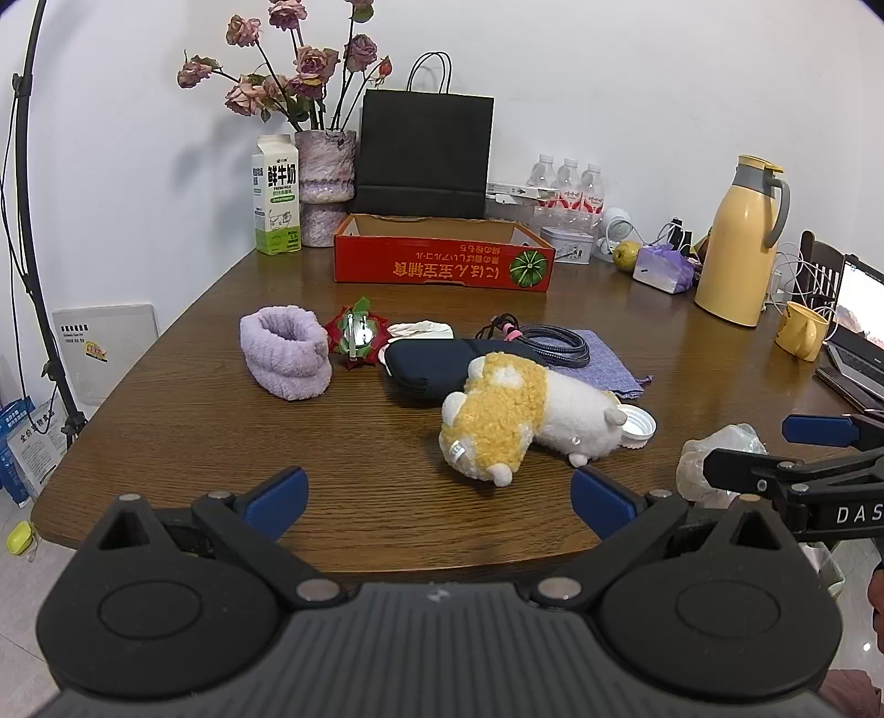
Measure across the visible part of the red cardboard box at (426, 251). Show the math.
Physical size ≈ 32.6 cm
Edges: (334, 247), (554, 257)
Size in the image = √((554 − 334)² + (257 − 247)²) = 220 px
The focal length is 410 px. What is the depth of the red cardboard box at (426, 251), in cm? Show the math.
Depth = focal length × physical size ÷ size in the image = 410 × 32.6 ÷ 220 = 60.8 cm
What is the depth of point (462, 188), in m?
0.763
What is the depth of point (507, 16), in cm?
66.6
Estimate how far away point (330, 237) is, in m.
0.786
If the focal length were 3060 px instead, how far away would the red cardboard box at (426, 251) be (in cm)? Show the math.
Depth = focal length × physical size ÷ size in the image = 3060 × 32.6 ÷ 220 = 453.4 cm
